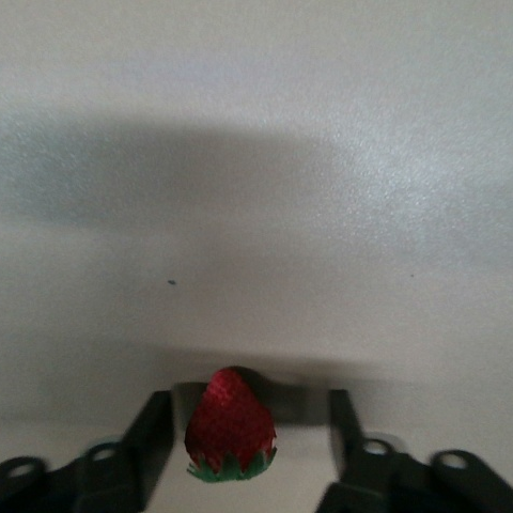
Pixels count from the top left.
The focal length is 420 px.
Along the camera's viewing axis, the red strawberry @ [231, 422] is 14.0 cm out.
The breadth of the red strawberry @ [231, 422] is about 3.1 cm.
